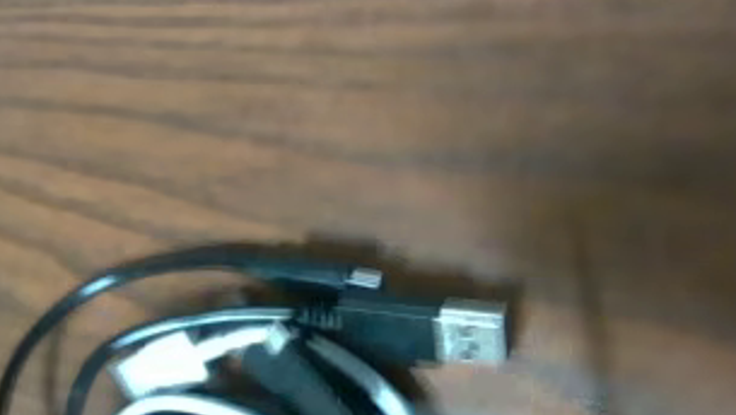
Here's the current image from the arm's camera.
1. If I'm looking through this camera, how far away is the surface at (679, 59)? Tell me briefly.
From the lens, the surface at (679, 59) is about 16.0 centimetres away.
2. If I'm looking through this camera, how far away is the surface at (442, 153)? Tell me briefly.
From the lens, the surface at (442, 153) is about 17.4 centimetres away.
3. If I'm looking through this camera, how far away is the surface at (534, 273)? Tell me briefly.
From the lens, the surface at (534, 273) is about 16.3 centimetres away.
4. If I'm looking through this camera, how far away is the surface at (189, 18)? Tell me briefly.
From the lens, the surface at (189, 18) is about 20.6 centimetres away.
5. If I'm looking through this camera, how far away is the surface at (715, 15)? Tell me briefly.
From the lens, the surface at (715, 15) is about 15.9 centimetres away.
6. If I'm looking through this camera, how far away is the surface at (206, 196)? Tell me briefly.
From the lens, the surface at (206, 196) is about 19.6 centimetres away.
